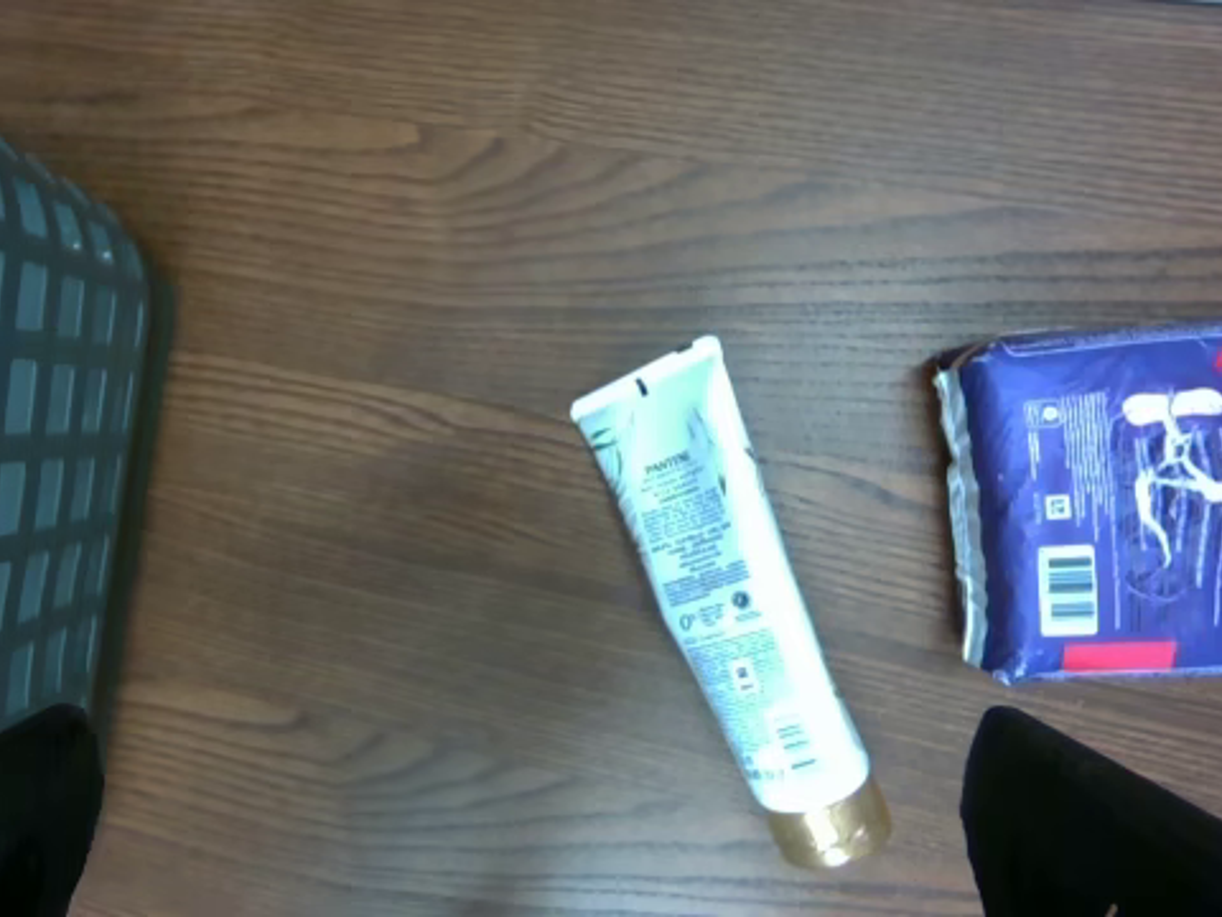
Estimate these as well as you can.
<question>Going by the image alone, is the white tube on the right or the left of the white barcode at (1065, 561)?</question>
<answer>Left.</answer>
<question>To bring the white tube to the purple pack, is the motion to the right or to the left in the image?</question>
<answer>Right.</answer>
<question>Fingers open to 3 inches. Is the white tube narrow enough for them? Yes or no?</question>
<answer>Yes.</answer>
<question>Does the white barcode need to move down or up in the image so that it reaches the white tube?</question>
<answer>Up.</answer>
